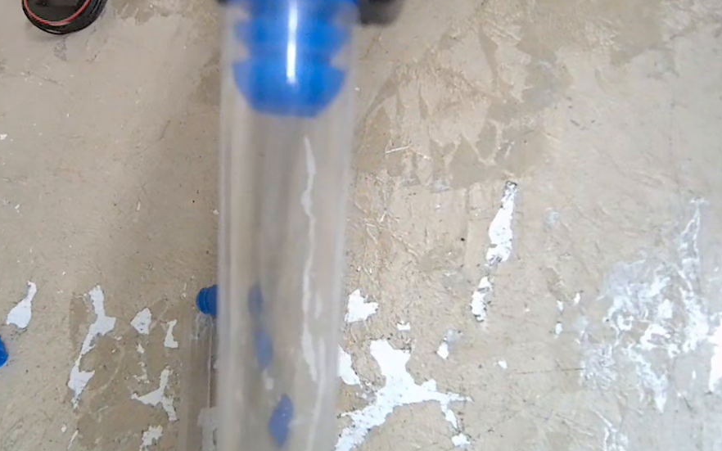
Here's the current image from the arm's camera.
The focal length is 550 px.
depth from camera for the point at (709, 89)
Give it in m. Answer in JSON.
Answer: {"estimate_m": 0.292}
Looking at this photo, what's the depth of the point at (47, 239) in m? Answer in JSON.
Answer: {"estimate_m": 0.350}
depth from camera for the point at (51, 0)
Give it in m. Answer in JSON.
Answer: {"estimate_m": 0.447}
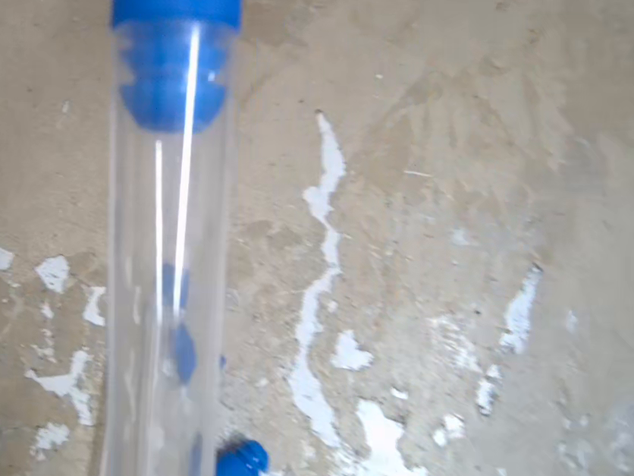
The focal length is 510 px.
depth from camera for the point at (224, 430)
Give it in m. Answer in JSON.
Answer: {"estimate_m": 0.197}
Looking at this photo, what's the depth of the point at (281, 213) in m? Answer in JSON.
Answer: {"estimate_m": 0.238}
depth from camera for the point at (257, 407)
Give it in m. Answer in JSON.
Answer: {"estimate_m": 0.205}
